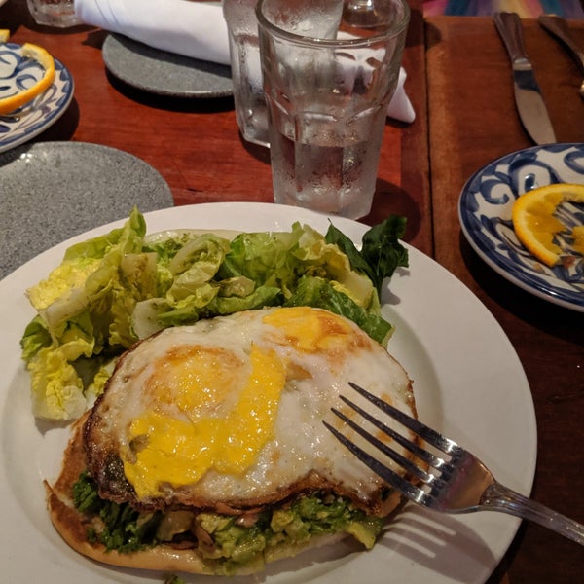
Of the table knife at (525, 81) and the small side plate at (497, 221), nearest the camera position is the small side plate.
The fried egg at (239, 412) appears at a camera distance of 0.46m.
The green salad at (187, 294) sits 0.54m from the camera.
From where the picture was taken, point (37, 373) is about 0.51m away.
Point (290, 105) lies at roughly 0.61m from the camera.
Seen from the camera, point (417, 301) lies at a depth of 0.54m.
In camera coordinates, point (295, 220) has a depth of 0.59m.
